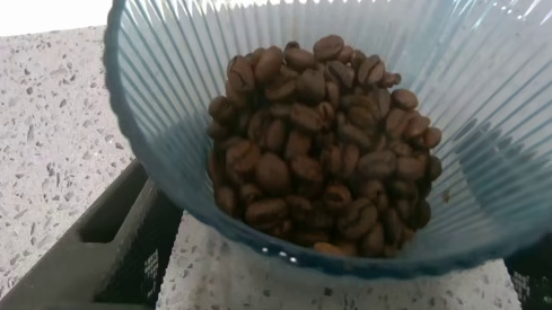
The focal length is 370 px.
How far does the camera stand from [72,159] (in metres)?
0.169

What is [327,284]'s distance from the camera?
14.2cm

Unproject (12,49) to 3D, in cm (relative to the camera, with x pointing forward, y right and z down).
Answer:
(19.6, -13.4, -5.5)

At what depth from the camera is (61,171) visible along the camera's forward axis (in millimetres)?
166

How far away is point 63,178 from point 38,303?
111mm

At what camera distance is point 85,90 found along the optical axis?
184 millimetres

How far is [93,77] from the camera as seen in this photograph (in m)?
0.188

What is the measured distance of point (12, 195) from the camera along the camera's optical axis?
6.37 inches

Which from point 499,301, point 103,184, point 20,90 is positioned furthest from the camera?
point 20,90

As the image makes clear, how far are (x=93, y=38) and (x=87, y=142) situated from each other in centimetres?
6.2

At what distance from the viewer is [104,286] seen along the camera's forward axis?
0.070 m

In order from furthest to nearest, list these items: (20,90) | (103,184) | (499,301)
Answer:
(20,90)
(103,184)
(499,301)

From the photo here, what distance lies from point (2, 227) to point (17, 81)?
7.4 centimetres

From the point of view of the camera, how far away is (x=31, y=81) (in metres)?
0.187

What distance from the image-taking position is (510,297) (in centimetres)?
13.8

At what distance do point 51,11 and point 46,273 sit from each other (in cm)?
17.4

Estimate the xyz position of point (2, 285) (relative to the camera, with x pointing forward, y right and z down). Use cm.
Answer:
(14.6, -10.3, 5.0)

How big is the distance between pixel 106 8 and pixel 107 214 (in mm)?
157

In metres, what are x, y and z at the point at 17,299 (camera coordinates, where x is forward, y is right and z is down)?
(0.068, -0.046, 0.026)

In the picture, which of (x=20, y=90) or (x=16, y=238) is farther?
(x=20, y=90)

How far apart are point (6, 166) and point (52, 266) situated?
121 mm

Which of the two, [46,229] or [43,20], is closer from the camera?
[46,229]

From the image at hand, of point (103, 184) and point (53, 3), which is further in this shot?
point (53, 3)
